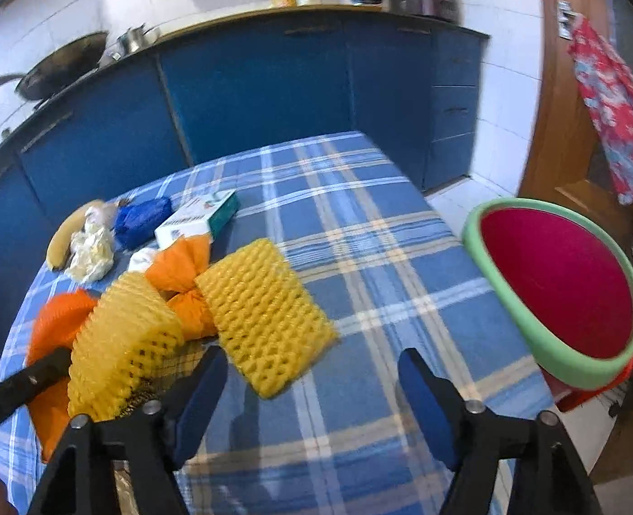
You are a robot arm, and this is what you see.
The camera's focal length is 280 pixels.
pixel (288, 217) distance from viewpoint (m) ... 0.253
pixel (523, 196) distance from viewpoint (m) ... 1.025
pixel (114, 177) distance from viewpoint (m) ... 0.492
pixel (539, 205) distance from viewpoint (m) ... 0.278
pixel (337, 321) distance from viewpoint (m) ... 0.169
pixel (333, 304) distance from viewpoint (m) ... 0.180
